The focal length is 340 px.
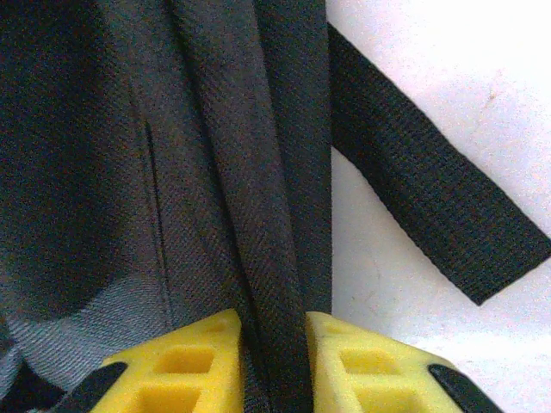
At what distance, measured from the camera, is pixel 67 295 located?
0.113 meters

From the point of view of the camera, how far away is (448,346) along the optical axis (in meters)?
0.110

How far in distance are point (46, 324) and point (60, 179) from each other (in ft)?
0.159

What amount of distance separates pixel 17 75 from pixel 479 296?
6.06 inches

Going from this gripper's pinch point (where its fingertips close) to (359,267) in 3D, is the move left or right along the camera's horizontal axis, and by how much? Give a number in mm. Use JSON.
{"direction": "right", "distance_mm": 28}

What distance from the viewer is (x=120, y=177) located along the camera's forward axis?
11.1 centimetres

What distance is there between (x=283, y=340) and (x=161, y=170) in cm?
6.3

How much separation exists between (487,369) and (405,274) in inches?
1.51

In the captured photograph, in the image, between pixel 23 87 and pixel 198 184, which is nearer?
pixel 198 184

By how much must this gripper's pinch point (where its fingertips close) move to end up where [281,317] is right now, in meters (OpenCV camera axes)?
(0.001, -0.007, -0.012)

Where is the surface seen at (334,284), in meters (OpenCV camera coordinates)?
(0.022, 0.028, 0.123)

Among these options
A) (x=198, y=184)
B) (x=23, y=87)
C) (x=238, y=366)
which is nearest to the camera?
(x=238, y=366)

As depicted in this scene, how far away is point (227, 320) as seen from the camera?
8.3 centimetres

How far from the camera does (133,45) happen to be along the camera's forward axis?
8.1cm

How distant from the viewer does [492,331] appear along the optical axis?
10.2 cm

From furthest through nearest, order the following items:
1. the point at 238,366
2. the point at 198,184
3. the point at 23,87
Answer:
the point at 23,87 > the point at 198,184 > the point at 238,366

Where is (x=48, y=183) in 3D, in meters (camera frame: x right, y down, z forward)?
(-0.074, -0.007, 0.110)

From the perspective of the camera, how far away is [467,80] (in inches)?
3.58

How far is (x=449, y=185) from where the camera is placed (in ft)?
0.311

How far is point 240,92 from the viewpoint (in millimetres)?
79

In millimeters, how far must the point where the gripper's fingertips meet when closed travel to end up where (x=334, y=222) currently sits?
42

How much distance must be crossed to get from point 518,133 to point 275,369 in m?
0.088

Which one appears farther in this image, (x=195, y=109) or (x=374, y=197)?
(x=374, y=197)

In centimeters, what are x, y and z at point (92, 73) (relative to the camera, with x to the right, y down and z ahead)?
(-5.7, -4.2, 10.6)

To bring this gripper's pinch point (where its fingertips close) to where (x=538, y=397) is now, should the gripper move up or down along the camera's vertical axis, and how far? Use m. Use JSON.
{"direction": "down", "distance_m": 0.023}
